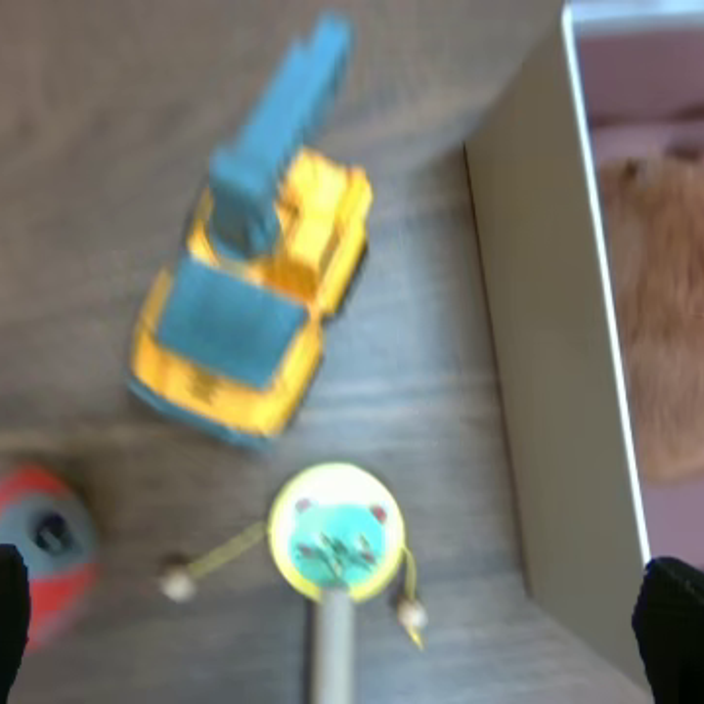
Prompt: Dragging the ball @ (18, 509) to the left in the image: away from the centre or toward the centre?
(A) toward the centre
(B) away from the centre
Response: B

Prompt: If the gripper shifted slightly right, as seen from its camera, would its distance to the ball become smaller or larger?
(A) smaller
(B) larger
Response: B

